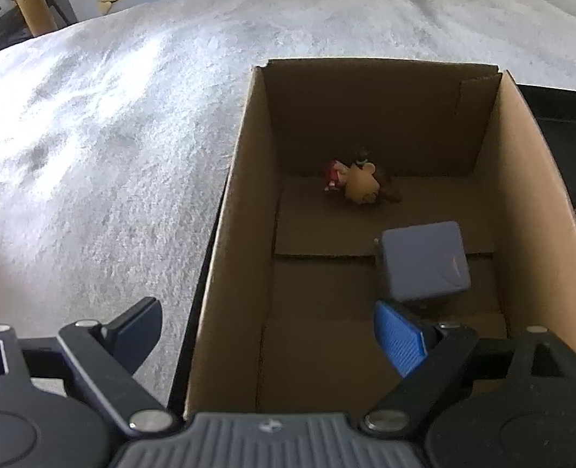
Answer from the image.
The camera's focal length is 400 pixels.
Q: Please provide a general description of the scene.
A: An open cardboard box rests on a mottled light grey surface. Inside it are a bluish-grey block-shaped object and a small tan and red item near the far end. Dark gripper parts with blue pads are visible along the lower edge of the view.
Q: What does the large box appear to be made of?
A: It appears to be made of brown cardboard.
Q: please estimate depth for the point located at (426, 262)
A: 18.6 centimeters
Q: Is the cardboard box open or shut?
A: The cardboard box is open.
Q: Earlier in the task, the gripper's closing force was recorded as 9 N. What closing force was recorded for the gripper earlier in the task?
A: 9 N.
